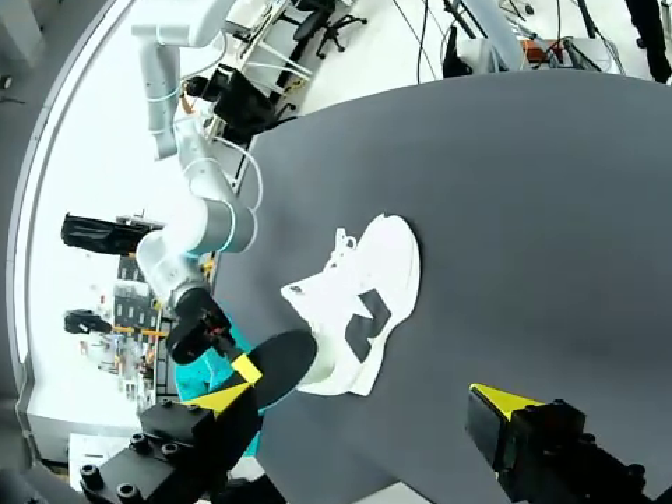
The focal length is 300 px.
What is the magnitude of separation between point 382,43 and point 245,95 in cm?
123.9

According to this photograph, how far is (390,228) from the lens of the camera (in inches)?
16.28

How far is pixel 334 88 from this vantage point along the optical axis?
239.0 centimetres

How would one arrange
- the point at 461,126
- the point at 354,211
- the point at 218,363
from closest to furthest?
the point at 461,126
the point at 354,211
the point at 218,363

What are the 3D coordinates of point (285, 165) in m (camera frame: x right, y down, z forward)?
(-0.152, -0.258, 0.847)

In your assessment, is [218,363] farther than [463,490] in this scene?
Yes

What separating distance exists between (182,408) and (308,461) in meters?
0.580

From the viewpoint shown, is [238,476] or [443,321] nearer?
[443,321]

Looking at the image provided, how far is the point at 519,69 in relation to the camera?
0.703 m

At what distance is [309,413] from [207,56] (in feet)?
12.104

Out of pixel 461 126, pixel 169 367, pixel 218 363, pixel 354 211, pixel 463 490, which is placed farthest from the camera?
pixel 169 367

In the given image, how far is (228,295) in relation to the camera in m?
0.963

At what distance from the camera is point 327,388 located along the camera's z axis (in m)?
0.395

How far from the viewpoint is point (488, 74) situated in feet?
1.278

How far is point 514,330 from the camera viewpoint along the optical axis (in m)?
0.293

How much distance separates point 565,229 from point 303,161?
64.5cm

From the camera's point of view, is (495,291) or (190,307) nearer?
(495,291)

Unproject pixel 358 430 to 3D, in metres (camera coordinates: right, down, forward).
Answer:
(0.032, 0.299, 0.430)

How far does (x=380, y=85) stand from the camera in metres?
1.917

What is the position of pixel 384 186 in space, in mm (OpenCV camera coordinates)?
(86, -118, 514)

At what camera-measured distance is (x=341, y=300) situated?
1.255ft

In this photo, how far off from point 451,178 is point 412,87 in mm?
250

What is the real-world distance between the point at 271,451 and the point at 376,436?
0.370 m
